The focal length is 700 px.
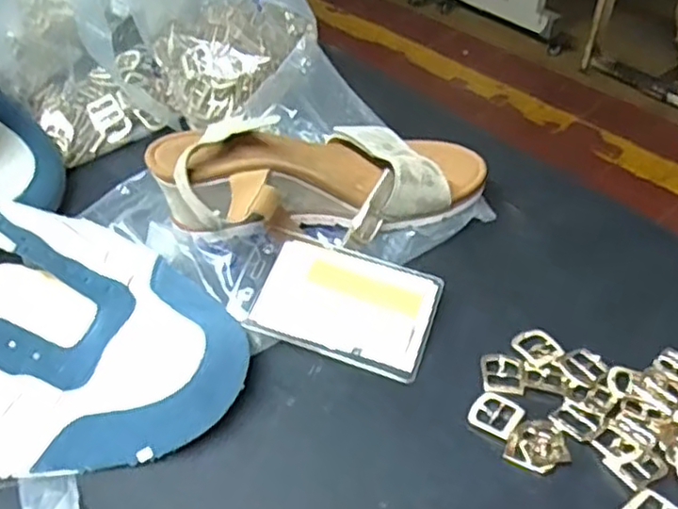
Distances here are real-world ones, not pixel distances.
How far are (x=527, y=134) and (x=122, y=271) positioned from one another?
164.1 cm

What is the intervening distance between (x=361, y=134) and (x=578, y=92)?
5.591ft

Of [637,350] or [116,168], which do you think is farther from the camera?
[116,168]

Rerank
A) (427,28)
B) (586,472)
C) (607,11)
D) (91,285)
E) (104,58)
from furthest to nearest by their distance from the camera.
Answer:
(427,28)
(607,11)
(104,58)
(91,285)
(586,472)

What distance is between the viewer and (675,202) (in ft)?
5.486

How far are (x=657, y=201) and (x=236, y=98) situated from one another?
1.415 m

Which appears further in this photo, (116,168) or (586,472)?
(116,168)

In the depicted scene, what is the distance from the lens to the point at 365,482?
0.374 metres

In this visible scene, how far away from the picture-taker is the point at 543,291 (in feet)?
1.533

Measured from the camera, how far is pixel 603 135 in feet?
5.942

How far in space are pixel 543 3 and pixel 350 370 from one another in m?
1.806

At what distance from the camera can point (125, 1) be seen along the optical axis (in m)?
0.571

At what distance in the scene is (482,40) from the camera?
2.190m

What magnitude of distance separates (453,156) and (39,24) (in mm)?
385

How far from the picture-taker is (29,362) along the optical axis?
1.240 feet

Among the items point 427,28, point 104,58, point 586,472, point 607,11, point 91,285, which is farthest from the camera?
point 427,28

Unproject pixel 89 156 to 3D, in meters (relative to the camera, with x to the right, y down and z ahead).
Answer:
(-0.201, -0.079, 0.566)

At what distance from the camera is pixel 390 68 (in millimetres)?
2088

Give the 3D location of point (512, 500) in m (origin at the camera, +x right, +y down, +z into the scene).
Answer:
(0.091, 0.128, 0.366)

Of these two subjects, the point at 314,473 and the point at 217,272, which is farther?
the point at 217,272

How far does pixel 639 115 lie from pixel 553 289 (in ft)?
5.567

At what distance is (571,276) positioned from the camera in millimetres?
477

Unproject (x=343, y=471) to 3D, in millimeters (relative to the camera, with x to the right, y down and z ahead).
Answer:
(2, 117, 379)
